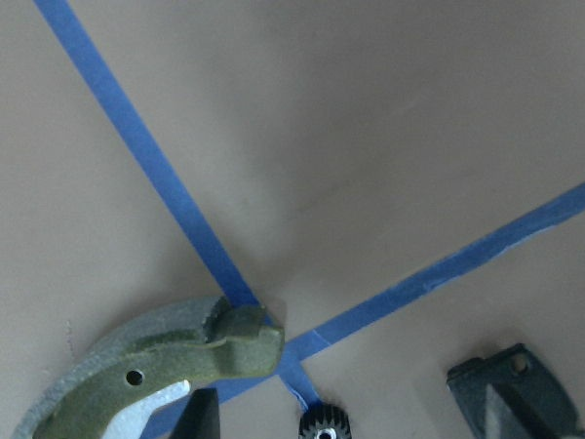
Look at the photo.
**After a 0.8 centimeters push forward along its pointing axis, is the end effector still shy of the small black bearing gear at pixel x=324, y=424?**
yes

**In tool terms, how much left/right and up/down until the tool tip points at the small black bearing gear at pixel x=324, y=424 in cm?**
left: 0.9 centimeters; down: 2.1 centimeters

